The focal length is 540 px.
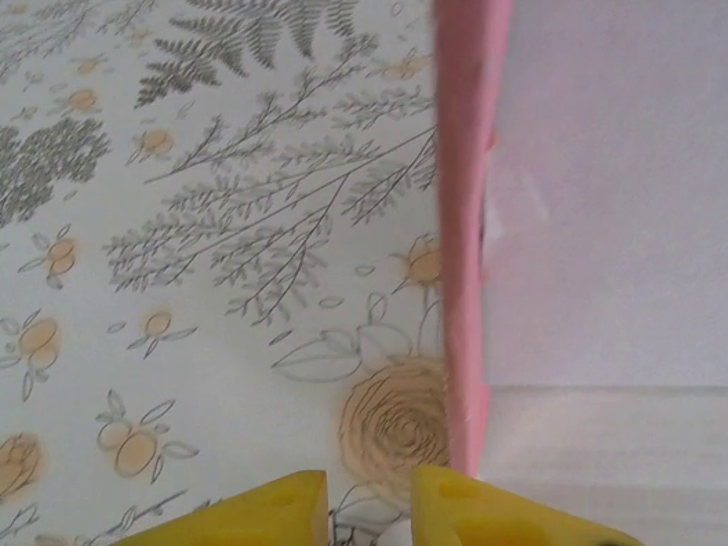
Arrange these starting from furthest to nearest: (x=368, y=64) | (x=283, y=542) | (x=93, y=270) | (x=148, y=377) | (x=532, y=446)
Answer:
(x=368, y=64)
(x=93, y=270)
(x=148, y=377)
(x=532, y=446)
(x=283, y=542)

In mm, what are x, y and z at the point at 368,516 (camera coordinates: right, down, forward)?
(1, 61, 131)

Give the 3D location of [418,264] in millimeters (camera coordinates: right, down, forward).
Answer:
(17, -3, 173)

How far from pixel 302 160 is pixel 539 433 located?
0.130 m

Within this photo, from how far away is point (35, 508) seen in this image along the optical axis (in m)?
0.143

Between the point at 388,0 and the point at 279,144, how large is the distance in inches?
4.14

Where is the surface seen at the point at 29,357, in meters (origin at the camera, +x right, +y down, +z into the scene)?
(-0.110, 0.028, 0.173)

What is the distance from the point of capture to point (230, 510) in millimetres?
74

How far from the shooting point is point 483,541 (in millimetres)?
71

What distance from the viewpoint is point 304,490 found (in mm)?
80

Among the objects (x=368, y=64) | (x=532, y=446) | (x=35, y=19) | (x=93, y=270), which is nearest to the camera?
(x=532, y=446)

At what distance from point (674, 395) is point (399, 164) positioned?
0.116m

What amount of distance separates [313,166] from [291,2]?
0.122 metres

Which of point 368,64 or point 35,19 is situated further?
point 35,19

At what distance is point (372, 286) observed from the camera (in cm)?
17.1

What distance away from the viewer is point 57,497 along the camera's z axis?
0.472 feet

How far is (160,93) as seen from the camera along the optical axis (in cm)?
24.8

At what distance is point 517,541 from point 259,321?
11.3 centimetres

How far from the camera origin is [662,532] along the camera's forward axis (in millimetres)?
120

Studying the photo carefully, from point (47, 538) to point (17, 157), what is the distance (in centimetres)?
17.1

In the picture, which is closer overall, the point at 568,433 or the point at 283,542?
the point at 283,542

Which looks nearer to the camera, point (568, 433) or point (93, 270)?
point (568, 433)

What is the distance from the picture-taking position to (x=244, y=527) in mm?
70
